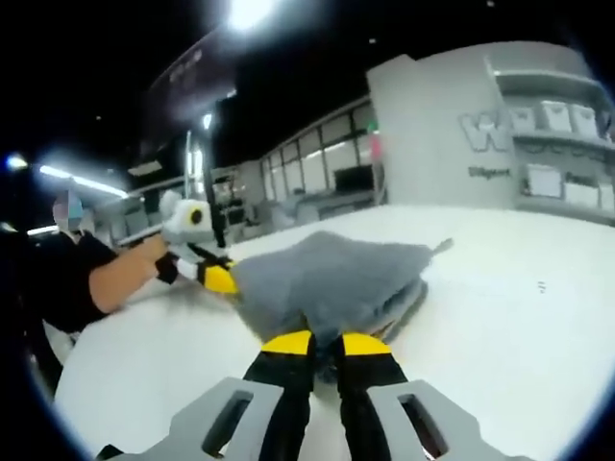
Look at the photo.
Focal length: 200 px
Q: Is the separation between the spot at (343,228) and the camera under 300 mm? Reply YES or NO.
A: NO
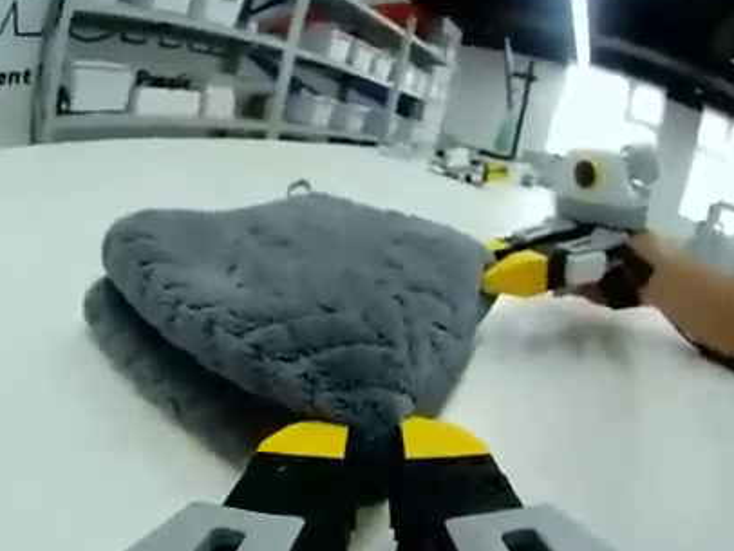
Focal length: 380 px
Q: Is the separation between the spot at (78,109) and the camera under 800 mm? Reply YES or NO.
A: NO
